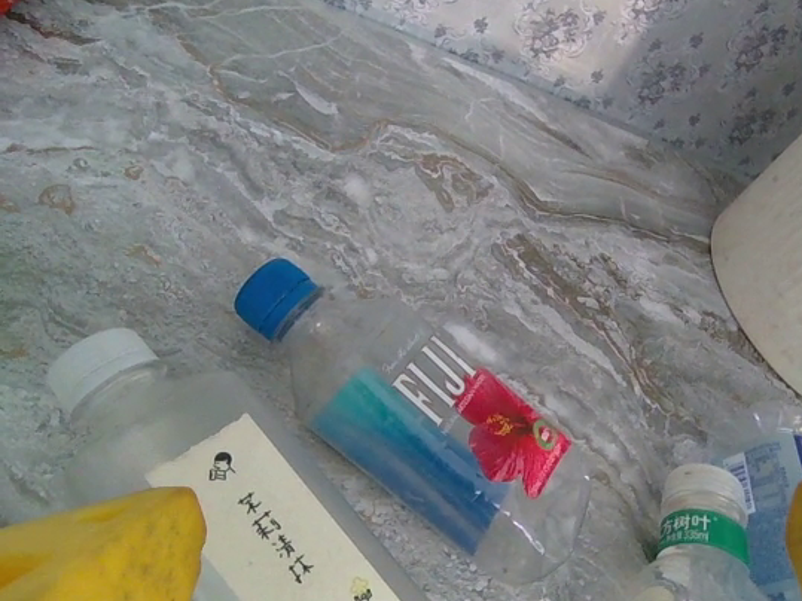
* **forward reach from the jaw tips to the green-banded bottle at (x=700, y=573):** 10 centimetres
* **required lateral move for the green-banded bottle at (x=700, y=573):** right
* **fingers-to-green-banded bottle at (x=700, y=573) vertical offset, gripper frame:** down: 14 centimetres
